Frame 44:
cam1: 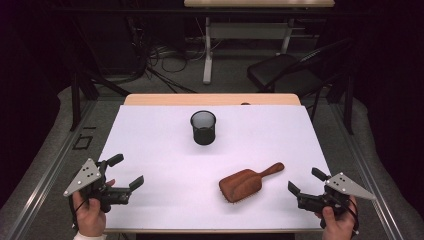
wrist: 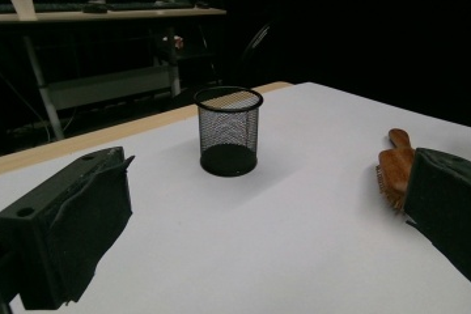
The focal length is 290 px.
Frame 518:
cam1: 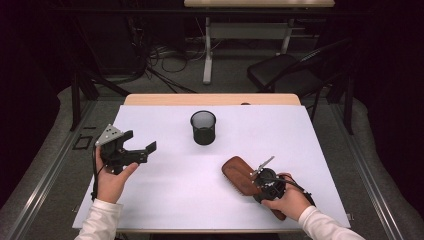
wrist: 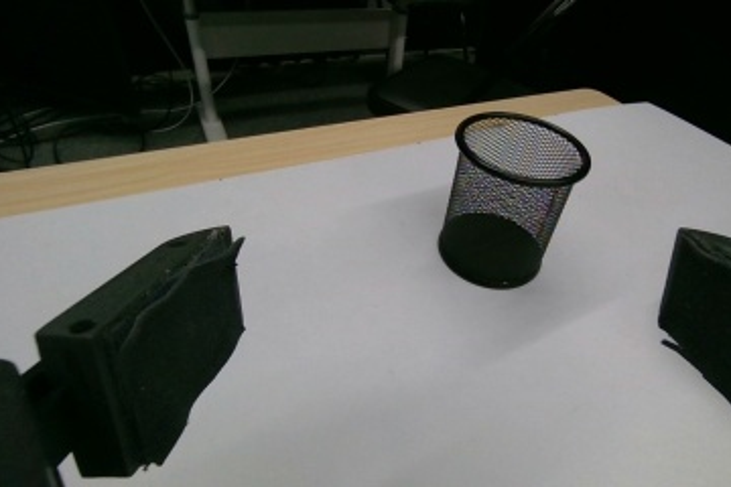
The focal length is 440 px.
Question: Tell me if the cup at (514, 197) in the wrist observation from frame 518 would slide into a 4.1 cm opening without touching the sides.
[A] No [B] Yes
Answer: [A] No

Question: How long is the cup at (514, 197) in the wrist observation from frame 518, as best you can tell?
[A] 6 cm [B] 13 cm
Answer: [B] 13 cm

